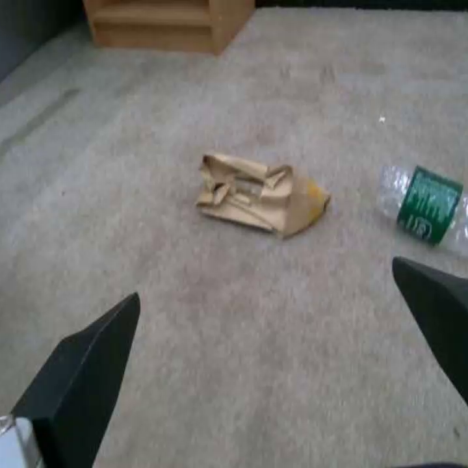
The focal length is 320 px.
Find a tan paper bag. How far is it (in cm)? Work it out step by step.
Pixel: (258, 192)
Edges: (201, 176), (323, 213)
Apparent size = sqrt((323 - 201)**2 + (213 - 176)**2) = 127 px
True size ~ 16.5 cm
Depth = focal length * true size / apparent size = 320 * 16.5 / 127 = 41.6 cm
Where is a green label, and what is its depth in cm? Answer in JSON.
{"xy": [447, 209], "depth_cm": 34.9}
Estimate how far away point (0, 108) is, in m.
0.723
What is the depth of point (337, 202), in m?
0.444
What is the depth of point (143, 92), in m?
0.709
